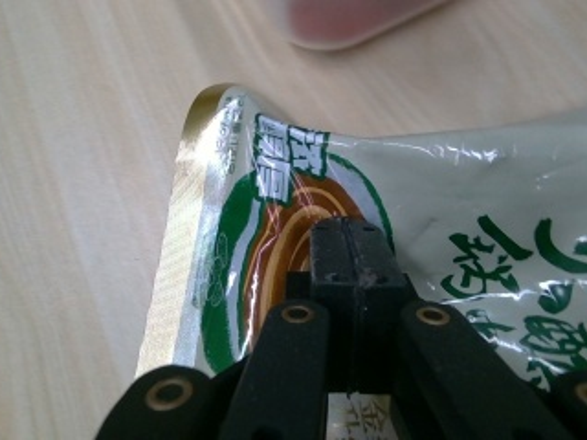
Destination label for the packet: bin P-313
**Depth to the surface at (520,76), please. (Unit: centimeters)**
13.0 cm

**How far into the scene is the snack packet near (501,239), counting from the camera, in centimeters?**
9.3 cm

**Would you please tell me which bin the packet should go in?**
Bin P-313

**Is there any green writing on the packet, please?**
Yes, there is.

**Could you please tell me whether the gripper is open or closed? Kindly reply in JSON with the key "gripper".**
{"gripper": "closed"}

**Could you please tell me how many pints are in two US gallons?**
There are 16 US pints in two US gallons.

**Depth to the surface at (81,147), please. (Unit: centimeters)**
14.3 cm

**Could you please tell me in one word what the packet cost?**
Unknown

